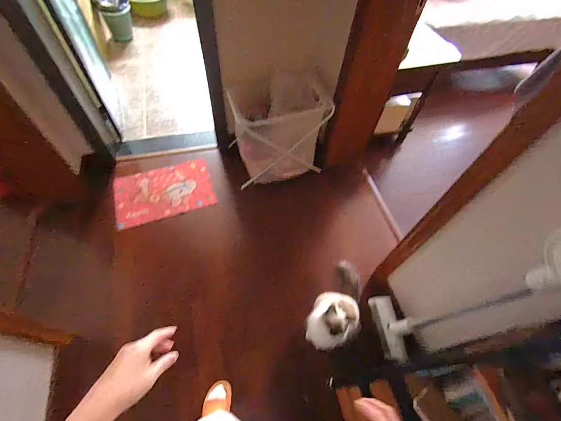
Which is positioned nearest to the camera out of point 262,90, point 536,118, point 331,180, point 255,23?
point 536,118

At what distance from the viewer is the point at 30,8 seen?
117.1 centimetres

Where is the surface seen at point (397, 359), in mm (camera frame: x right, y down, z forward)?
(491, 623, 1196)

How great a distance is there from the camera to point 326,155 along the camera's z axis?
179.6 centimetres

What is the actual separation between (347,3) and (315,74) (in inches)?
13.17

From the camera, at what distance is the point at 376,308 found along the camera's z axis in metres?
1.285

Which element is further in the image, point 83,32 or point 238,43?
point 83,32

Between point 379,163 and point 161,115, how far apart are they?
166.9cm

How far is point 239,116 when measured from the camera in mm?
1458

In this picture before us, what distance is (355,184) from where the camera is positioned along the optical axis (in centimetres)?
178.0

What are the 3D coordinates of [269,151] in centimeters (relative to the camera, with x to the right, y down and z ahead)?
(-6.4, -33.2, 160.0)

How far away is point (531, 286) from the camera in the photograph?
23.65 inches

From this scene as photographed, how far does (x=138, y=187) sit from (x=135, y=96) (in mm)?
914

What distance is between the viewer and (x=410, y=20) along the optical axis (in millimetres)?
1222

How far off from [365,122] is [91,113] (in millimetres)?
1549

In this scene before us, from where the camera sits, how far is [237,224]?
201.3 centimetres

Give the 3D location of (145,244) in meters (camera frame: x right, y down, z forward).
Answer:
(-0.785, 0.199, 1.654)

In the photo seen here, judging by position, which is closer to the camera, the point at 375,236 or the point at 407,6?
the point at 407,6

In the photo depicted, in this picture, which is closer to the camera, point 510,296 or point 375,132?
point 510,296

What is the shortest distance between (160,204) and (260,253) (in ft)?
2.425

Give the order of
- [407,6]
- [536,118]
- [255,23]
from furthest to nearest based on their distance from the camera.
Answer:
[255,23] > [407,6] > [536,118]

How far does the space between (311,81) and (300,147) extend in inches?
13.86

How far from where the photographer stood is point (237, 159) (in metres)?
1.972
